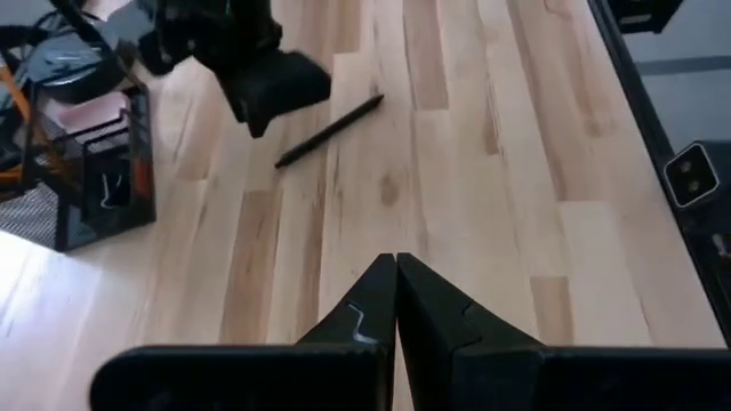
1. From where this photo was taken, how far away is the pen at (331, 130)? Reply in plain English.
I'd estimate 0.403m.
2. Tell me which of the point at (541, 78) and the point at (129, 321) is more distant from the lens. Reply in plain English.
The point at (541, 78) is the farther one.
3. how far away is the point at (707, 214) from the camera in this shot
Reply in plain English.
About 0.298m.
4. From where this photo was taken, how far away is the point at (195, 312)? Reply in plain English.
0.333m.
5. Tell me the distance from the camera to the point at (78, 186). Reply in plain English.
Roughly 0.366m from the viewpoint.
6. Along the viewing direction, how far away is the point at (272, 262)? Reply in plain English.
Around 0.347m.
